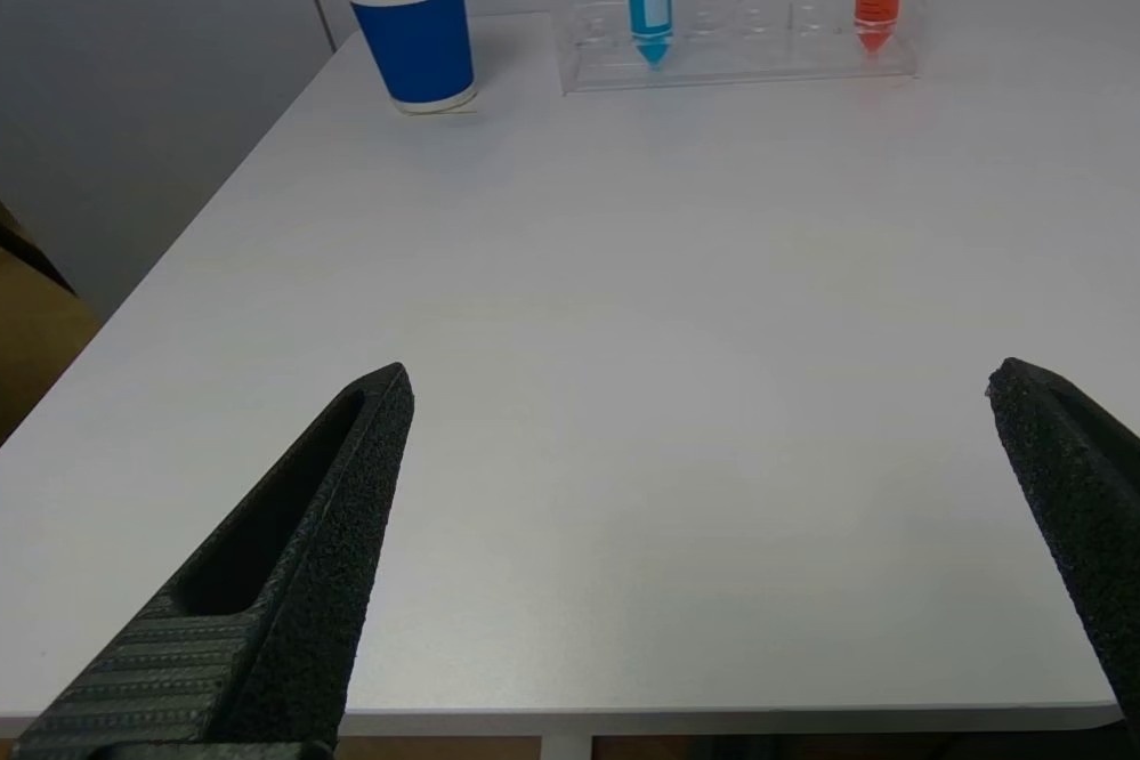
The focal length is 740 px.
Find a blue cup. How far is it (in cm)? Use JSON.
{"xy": [428, 72], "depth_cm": 48.3}
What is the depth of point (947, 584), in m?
0.237
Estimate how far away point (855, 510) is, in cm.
25.9
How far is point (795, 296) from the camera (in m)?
0.345
